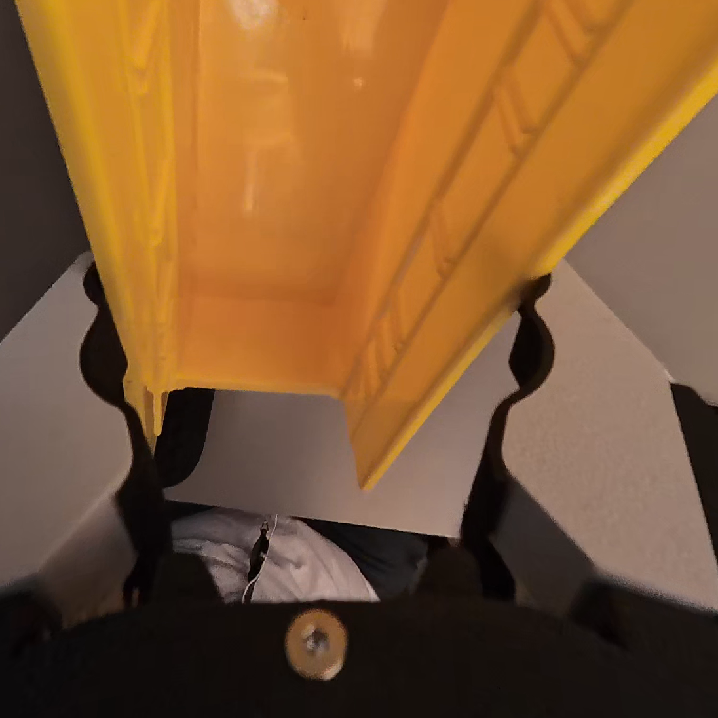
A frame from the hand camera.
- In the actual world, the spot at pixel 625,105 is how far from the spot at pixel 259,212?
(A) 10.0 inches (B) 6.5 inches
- B
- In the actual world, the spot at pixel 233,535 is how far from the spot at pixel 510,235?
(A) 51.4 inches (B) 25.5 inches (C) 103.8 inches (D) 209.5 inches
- B
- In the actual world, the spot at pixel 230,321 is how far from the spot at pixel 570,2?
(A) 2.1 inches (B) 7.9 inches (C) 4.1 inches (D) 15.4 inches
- B
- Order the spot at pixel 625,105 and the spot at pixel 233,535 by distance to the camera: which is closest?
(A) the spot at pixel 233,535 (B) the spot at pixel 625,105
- B
